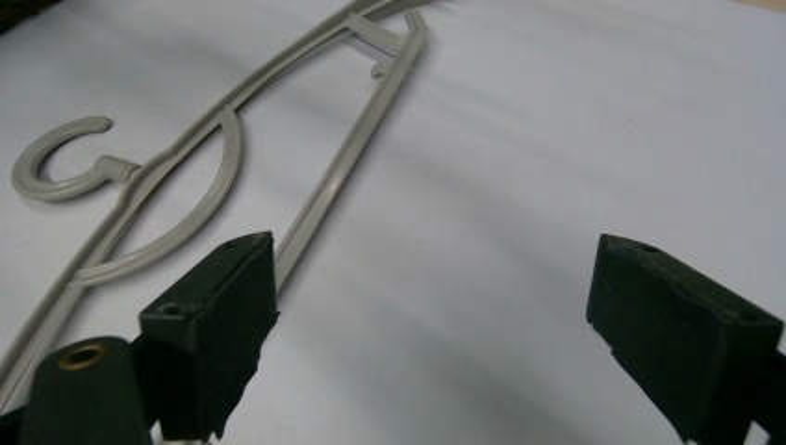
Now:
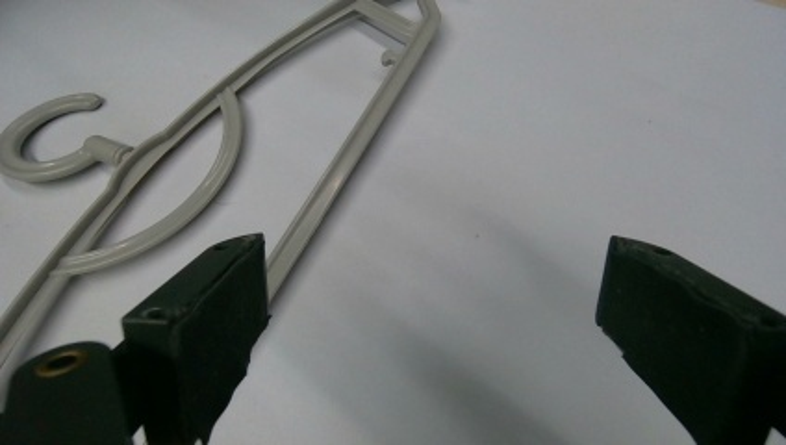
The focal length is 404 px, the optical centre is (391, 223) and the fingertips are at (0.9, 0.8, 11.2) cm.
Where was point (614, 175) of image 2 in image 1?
[601, 175]
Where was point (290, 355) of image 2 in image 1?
[299, 350]
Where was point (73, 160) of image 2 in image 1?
[85, 179]
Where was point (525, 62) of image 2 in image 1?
[510, 68]
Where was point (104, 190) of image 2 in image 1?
[115, 205]
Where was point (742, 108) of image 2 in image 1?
[723, 106]
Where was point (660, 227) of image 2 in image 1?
[648, 224]
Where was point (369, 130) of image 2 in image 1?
[362, 138]
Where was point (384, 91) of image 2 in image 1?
[375, 102]
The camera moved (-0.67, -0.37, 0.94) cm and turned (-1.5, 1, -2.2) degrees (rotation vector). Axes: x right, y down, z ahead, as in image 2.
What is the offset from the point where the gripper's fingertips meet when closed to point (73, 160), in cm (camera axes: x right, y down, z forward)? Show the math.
Match in image 1: (85, 179)
Lens distortion: small
Corrected for the turn = (85, 179) rotated by (1.5, -1, 2.2) degrees = (75, 156)
Parallax in y = 156 − 160 = -4 px, too small to triangulate
Estimated depth ≈ 20.2 cm
Right of the camera ≈ -16.1 cm
Down from the camera ≈ -3.2 cm
Offset = (right, down, depth) − fingertips = (-16.1, -3.2, 20.2) − (0.9, 0.8, 11.2) = (-17.0, -4.0, 9.0) cm
Between the fingers? no
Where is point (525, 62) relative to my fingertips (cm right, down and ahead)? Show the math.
Match in image 1: (510, 68)
Lens distortion: small, but there's too little parallax to triangulate reliably
Estimated depth ≈ 23.4 cm
Right of the camera = (x − centre x) × depth / focal length = (525 − 391) × 23.4 / 404 = 7.8 cm
Down from the camera = (y − centre y) × depth / focal length = (62 − 223) × 23.4 / 404 = -9.3 cm
Offset = (right, down, depth) − fingertips = (7.8, -9.3, 23.4) − (0.9, 0.8, 11.2) = (6.9, -10.1, 12.2) cm
Between the fingers? no
